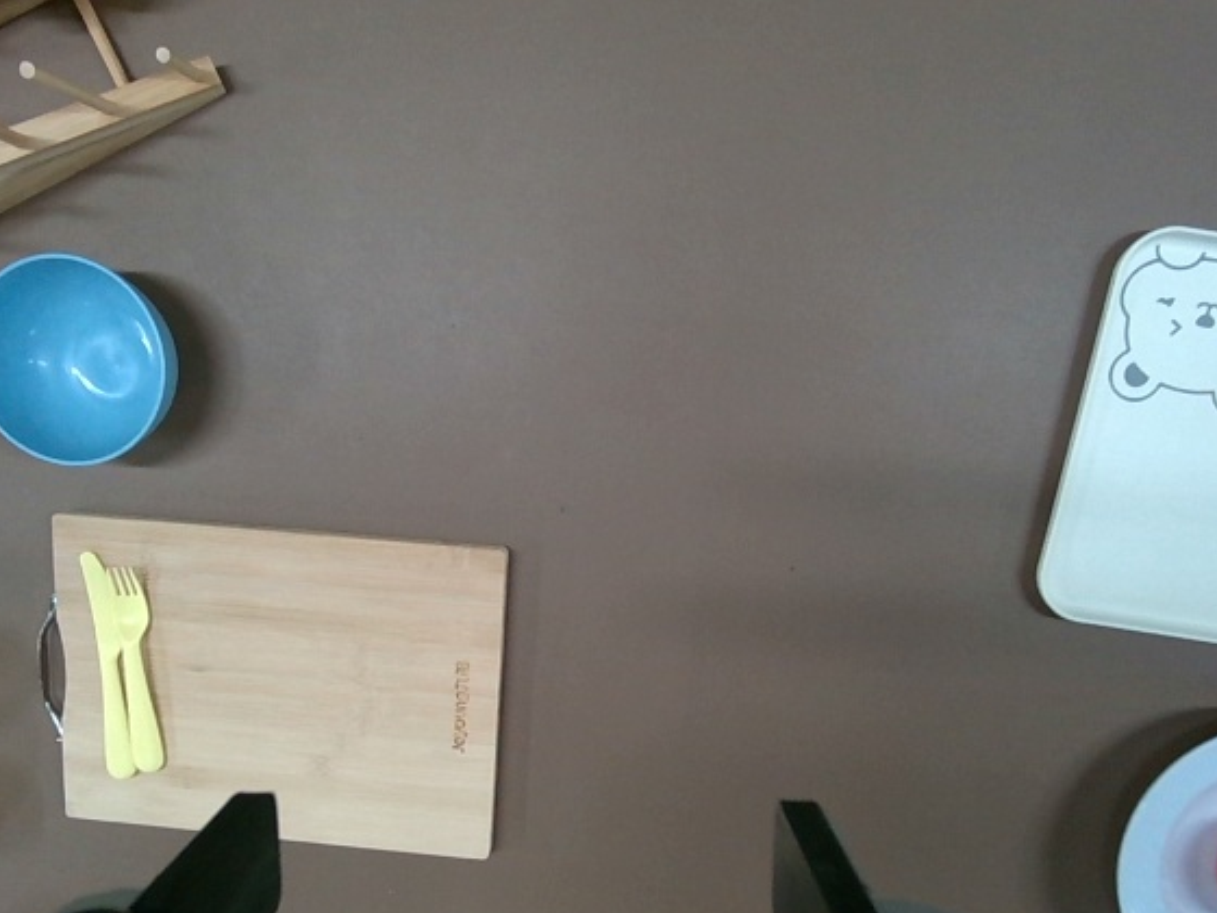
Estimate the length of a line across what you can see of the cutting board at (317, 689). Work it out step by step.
Real size ≈ 32.4 cm
Endpoints: (65, 670), (499, 703)
Size in pixels = √((499 − 65)² + (703 − 670)²) = 435 px
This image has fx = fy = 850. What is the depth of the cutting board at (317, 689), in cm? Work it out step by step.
Depth = focal length × real size ÷ size in pixels = 850 × 32.4 ÷ 435 = 63.3 cm
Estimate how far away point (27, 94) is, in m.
0.563
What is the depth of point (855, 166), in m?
0.546
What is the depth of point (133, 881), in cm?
66.1
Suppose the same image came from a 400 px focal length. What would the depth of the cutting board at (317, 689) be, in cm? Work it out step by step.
Depth = focal length × real size ÷ size in pixels = 400 × 32.4 ÷ 435 = 29.8 cm
